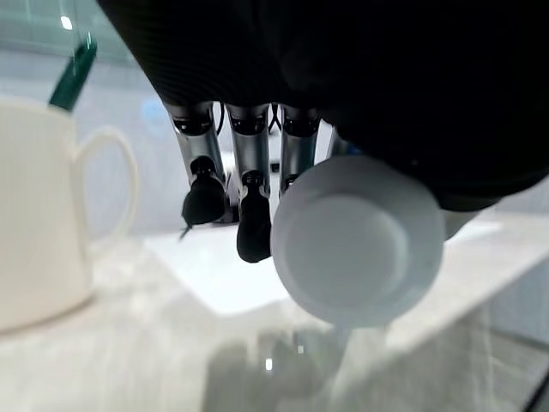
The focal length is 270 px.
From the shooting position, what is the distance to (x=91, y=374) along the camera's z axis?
0.113 meters

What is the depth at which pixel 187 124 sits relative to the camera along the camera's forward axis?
0.100m

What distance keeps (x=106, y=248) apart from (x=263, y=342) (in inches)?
13.72

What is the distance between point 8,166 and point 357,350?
22.4 centimetres

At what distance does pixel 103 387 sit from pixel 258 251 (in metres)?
0.080

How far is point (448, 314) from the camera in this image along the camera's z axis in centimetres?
18.7

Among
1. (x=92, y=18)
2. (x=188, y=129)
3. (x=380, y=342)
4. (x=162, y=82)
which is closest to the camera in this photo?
(x=162, y=82)

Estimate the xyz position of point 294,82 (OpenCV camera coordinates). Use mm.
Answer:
(4, -34, 63)

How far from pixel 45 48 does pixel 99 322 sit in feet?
1.563

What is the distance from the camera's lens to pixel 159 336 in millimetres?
141

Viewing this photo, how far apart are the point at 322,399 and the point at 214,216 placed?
97mm

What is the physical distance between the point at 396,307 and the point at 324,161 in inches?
2.08

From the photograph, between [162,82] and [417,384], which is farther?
[417,384]

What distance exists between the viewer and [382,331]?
158 mm

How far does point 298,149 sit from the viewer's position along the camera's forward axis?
0.403 feet

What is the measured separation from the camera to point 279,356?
124 millimetres

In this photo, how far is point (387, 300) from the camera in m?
0.086

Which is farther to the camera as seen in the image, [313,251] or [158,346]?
[158,346]

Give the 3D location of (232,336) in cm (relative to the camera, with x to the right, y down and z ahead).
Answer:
(-2.4, 5.8, 13.8)

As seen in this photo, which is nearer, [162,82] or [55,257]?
[162,82]

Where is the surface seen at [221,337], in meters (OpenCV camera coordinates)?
(-0.029, 0.059, 0.137)

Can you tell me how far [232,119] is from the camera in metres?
0.112

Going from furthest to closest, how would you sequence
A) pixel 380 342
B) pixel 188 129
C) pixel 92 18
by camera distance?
pixel 92 18, pixel 380 342, pixel 188 129
